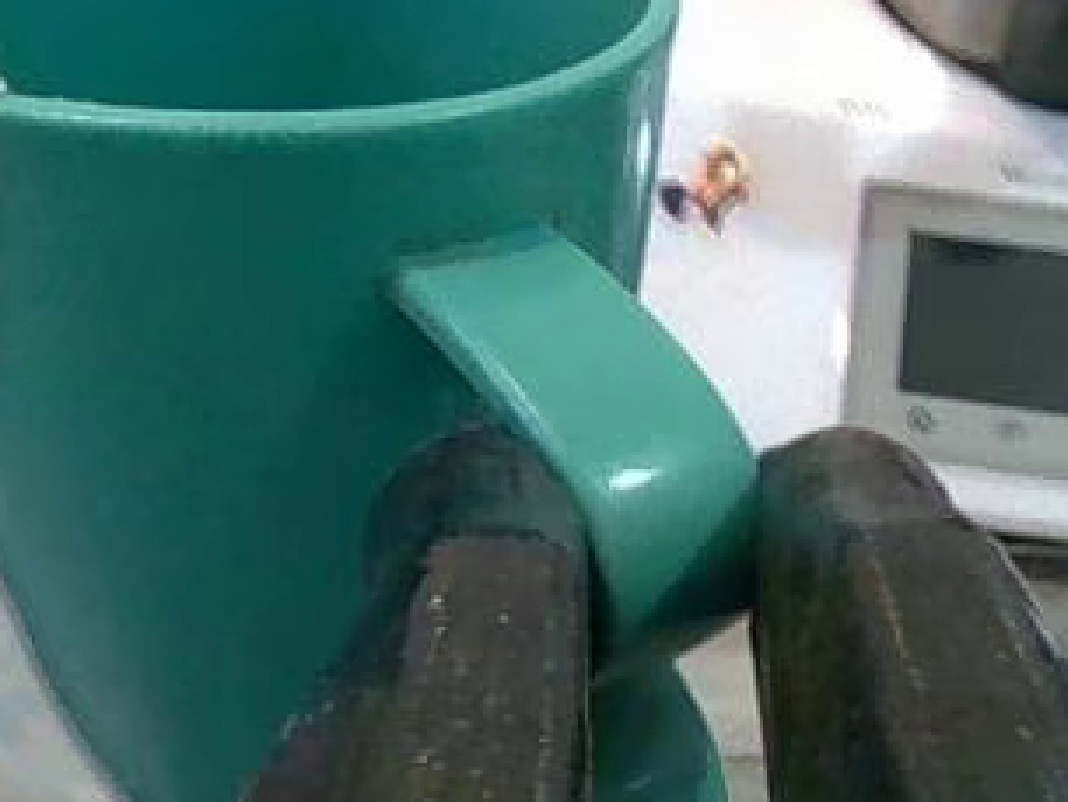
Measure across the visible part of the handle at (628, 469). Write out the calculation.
Physical size: about 3.3 cm
Opposite edges: (496, 243), (718, 624)
Size in pixels = sqrt((718 - 496)^2 + (624 - 243)^2) = 441 px
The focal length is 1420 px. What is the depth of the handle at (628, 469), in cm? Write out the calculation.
Distance from the camera = focal length * physical size / size in pixels = 1420 * 3.3 / 441 = 10.6 cm
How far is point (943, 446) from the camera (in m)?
0.418
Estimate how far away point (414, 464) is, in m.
0.103
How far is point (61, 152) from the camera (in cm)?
9.8
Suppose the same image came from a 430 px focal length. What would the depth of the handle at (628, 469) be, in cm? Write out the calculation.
Distance from the camera = focal length * physical size / size in pixels = 430 * 3.3 / 441 = 3.2 cm
